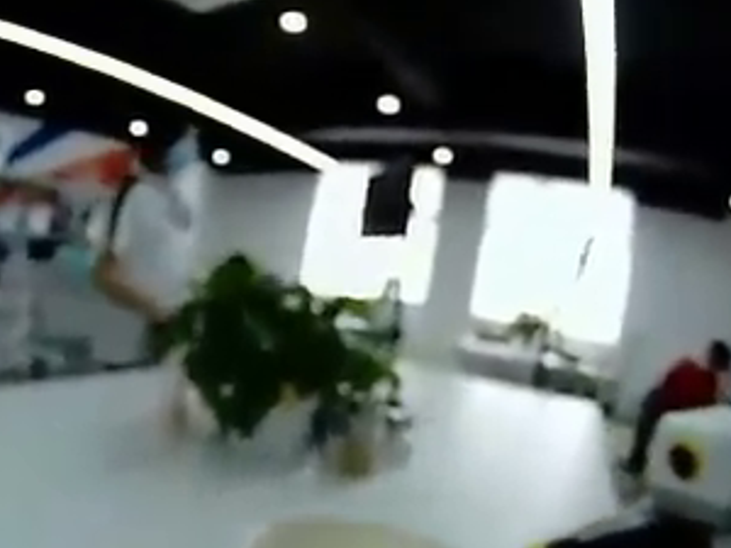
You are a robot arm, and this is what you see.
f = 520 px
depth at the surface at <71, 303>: 2305 mm
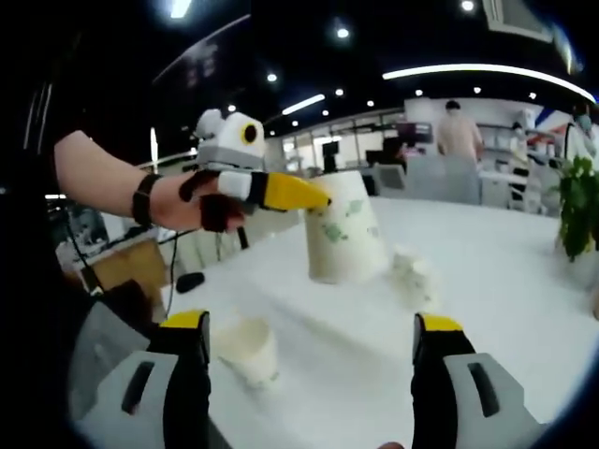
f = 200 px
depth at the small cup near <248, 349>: 168 mm
